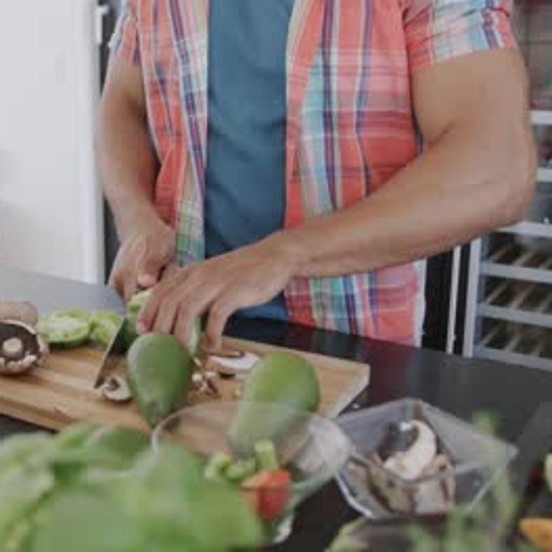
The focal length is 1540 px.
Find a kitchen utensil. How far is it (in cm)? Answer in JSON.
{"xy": [84, 402], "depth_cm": 147.0}
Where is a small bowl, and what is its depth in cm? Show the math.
Pixel: (264, 425)
Edges: (166, 419), (339, 469)
Apparent size = sqrt((339 - 166)**2 + (469 - 419)**2) = 180 px
Actual size ~ 14.2 cm
Distance = focal length * actual size / apparent size = 1540 * 14.2 / 180 = 121.5 cm
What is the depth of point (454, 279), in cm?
273.5
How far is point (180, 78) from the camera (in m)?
1.842
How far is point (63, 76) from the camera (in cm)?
325.2
